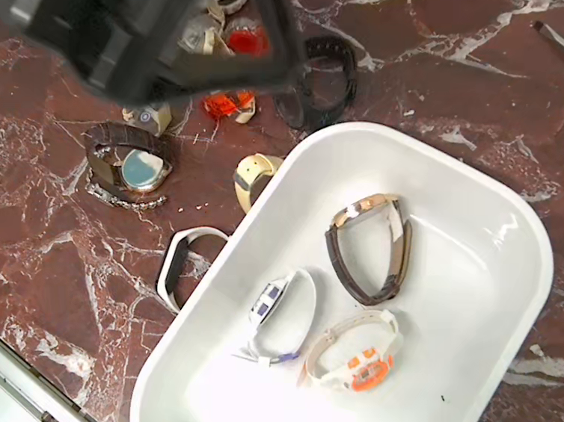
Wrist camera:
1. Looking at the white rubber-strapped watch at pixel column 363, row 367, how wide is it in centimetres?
5.1 centimeters
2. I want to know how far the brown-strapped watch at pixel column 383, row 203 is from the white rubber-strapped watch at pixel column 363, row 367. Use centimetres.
10.2 centimeters
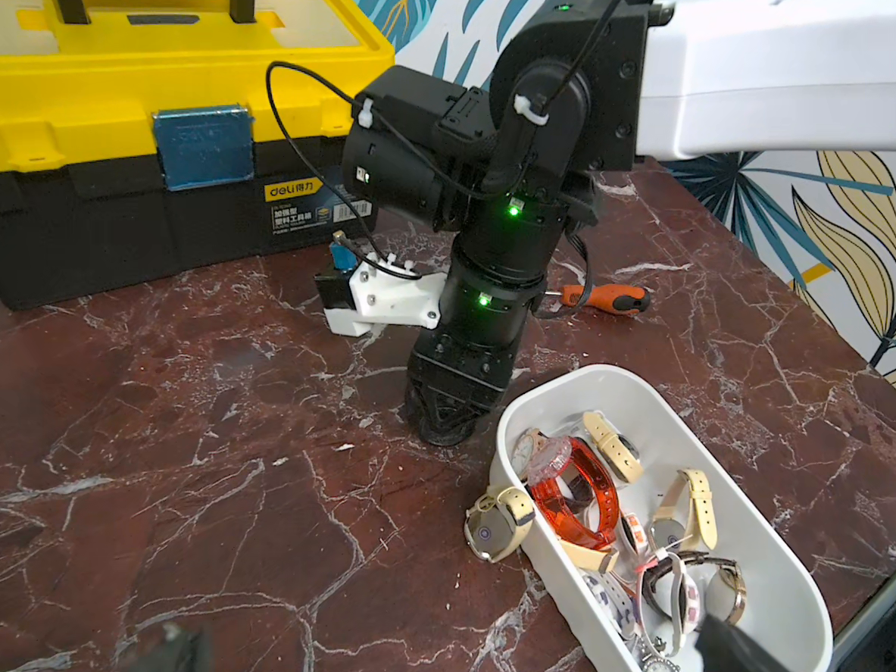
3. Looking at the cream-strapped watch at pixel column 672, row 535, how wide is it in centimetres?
4.3 centimeters
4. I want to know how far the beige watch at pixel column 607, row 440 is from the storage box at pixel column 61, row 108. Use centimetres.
43.1 centimeters
